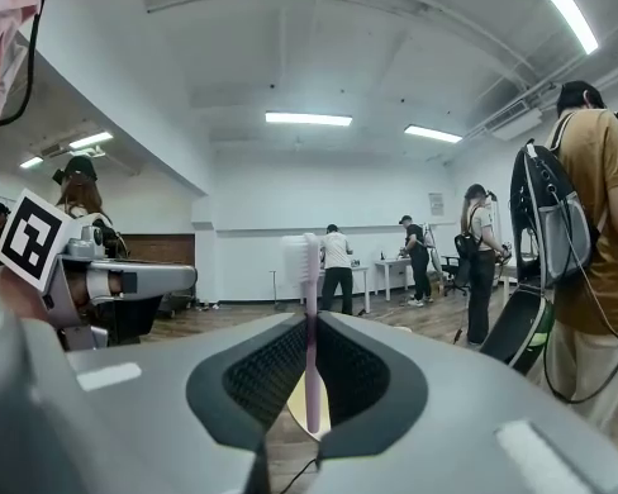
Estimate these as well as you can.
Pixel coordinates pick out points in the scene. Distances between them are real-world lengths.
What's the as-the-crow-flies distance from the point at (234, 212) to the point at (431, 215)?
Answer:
approx. 414.2 centimeters
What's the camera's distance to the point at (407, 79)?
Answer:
approx. 190.7 centimeters
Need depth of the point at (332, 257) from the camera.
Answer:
approx. 252.5 centimeters
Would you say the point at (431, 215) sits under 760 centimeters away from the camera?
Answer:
yes
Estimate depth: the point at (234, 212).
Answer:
approx. 343.6 centimeters
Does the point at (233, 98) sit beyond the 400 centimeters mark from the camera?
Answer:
no
